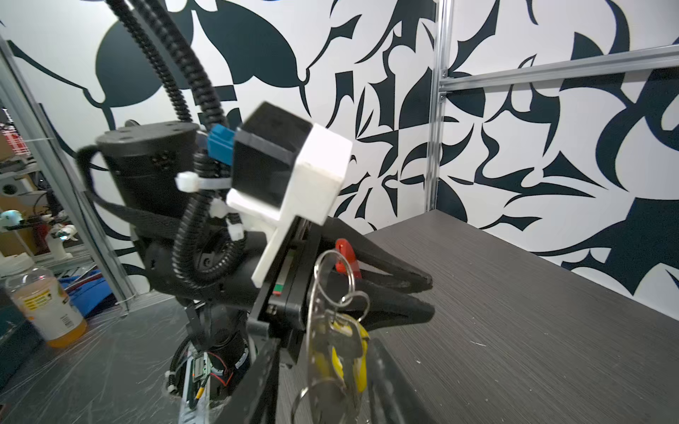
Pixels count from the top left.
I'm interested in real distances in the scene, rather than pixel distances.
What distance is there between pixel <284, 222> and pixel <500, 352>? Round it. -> approx. 49 centimeters
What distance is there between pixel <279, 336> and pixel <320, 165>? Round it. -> approx. 10 centimeters
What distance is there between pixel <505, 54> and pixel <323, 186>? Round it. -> approx. 78 centimeters
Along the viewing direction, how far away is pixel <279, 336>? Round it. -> approx. 13 centimeters
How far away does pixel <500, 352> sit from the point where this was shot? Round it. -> approx. 41 centimeters
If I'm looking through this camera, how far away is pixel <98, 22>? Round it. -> approx. 46 centimeters
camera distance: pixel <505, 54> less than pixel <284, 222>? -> no
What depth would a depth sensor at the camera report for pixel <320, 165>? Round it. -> approx. 9 centimeters
